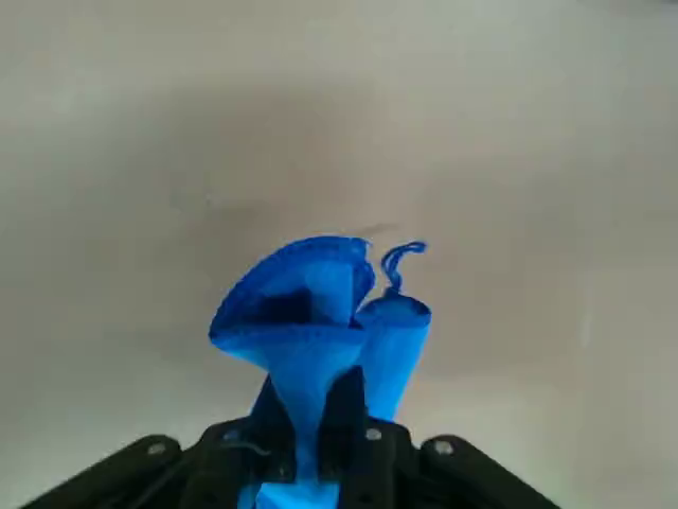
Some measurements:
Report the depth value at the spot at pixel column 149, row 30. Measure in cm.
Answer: Around 23.2 centimeters
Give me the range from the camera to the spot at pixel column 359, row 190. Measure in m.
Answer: Around 0.275 meters
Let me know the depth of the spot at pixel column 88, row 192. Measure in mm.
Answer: Around 274 millimeters
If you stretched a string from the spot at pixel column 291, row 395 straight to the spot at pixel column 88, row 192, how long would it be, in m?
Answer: Around 0.232 meters
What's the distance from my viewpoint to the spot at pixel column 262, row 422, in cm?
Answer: Around 11.4 centimeters
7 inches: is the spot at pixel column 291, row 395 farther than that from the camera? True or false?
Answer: False
